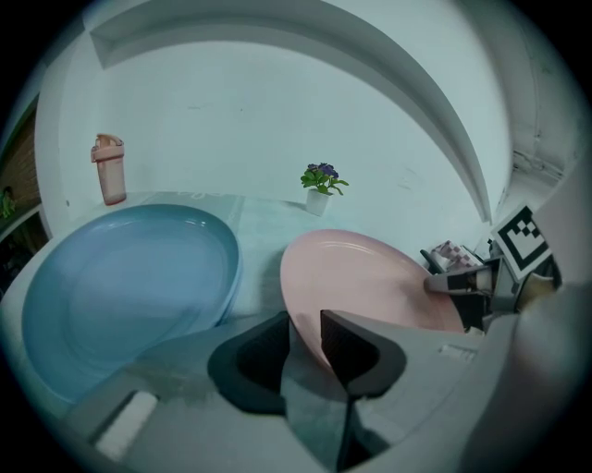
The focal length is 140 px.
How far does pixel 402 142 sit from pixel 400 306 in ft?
2.623

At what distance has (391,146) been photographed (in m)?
0.533

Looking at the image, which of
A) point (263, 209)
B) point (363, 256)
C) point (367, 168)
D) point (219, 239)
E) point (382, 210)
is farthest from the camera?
point (382, 210)

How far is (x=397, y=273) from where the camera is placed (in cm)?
19.0

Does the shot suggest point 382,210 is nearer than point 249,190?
No

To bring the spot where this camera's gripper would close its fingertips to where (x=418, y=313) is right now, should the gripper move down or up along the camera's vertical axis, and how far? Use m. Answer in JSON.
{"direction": "down", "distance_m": 0.052}

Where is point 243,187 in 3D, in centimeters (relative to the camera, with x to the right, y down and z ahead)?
(-21.7, -19.8, 49.7)

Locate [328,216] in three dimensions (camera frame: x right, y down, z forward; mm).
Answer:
(89, -70, 423)

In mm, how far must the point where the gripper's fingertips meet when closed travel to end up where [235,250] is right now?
100

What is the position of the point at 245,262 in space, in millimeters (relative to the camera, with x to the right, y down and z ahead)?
(-70, 31, 172)

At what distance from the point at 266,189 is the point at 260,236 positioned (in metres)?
0.354

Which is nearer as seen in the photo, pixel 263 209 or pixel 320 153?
pixel 263 209

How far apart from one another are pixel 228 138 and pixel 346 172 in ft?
1.593

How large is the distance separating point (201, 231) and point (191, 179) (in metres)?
0.424

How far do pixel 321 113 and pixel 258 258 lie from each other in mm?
567

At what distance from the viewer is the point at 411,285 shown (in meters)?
0.175

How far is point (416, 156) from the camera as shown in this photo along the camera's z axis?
0.586 m

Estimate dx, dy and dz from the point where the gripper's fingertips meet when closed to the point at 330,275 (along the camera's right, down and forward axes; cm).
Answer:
(2.8, -1.0, 5.0)

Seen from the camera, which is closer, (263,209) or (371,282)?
(371,282)

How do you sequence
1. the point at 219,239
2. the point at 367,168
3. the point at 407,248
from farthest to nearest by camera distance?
the point at 407,248
the point at 367,168
the point at 219,239

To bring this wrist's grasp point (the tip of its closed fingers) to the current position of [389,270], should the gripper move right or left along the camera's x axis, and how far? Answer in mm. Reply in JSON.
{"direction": "right", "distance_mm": 132}

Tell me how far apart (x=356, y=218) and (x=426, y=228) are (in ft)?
2.655

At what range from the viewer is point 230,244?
0.160 m

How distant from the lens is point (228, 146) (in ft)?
1.333

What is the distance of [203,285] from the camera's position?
0.399 feet

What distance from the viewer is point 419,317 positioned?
0.144m

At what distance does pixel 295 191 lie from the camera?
55.7 centimetres
